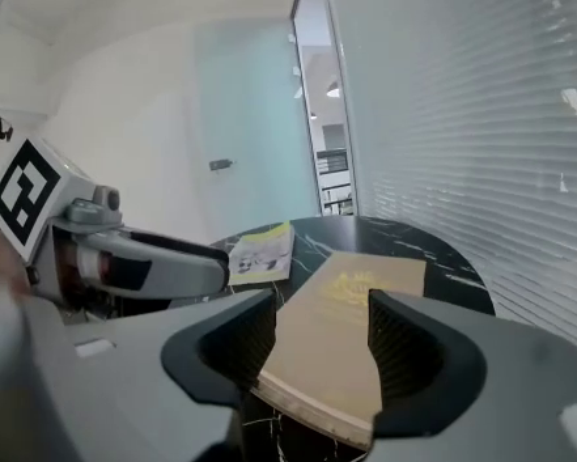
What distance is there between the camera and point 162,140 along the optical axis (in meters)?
1.507

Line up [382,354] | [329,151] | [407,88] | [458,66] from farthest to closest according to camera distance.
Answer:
1. [329,151]
2. [407,88]
3. [458,66]
4. [382,354]

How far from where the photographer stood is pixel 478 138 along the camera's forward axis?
25.6 cm

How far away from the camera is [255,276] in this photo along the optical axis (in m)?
0.459

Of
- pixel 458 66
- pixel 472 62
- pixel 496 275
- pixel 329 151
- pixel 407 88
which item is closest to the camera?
pixel 472 62

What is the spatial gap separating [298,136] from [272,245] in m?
1.394

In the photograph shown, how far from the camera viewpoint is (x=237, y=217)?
1.813m

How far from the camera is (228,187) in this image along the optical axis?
1711mm

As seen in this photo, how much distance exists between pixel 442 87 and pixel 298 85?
1583 mm

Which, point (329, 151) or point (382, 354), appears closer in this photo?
point (382, 354)

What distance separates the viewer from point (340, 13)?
53.1cm

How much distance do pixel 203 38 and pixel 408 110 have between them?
6.352ft

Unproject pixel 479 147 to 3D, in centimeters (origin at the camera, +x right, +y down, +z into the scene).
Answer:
(38.3, -15.7, 26.0)

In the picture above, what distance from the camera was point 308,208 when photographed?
188.5 cm

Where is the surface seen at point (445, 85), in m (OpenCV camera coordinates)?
(0.346, -0.319, 0.278)

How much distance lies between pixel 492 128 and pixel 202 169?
184.8cm

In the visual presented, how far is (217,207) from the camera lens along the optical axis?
1760 mm

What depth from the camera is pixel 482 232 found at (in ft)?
1.030

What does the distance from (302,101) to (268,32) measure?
0.762 m

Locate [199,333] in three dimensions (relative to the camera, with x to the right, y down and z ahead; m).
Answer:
(-0.029, 0.033, 0.061)

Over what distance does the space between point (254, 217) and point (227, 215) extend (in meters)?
0.248

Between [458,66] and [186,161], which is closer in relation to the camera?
[458,66]

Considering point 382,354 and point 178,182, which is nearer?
point 382,354
